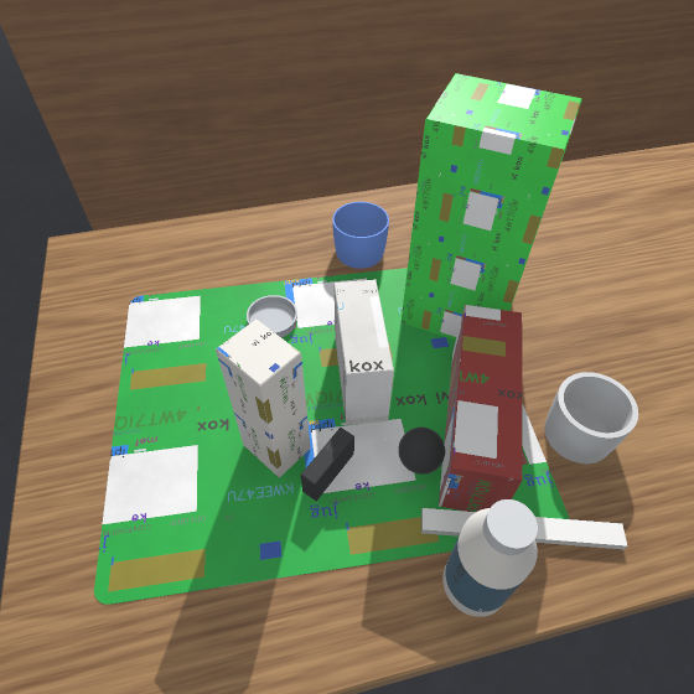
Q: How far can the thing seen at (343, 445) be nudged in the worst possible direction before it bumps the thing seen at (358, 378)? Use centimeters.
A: 2.2 centimetres
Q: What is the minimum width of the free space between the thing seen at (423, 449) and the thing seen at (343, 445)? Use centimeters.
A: 3.8 centimetres
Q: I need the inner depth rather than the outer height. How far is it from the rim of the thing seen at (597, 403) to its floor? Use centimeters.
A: 4.8 centimetres
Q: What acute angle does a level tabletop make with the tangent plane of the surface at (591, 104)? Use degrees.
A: 90 deg
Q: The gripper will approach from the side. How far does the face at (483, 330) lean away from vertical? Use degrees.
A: 90 deg
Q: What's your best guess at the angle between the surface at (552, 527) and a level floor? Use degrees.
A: 0 deg
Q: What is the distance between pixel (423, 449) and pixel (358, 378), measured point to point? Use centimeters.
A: 7.8 centimetres
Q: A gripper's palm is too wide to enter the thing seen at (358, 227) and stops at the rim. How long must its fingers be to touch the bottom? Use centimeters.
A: 4.7 centimetres
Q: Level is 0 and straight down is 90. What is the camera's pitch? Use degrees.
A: 52 deg
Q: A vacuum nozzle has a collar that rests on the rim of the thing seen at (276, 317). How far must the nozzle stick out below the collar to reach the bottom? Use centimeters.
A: 0.9 centimetres
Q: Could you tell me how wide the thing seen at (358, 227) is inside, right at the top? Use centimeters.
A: 6.0 centimetres
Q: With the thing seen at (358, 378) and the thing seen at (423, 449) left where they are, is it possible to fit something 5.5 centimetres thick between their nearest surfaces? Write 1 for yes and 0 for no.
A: 0
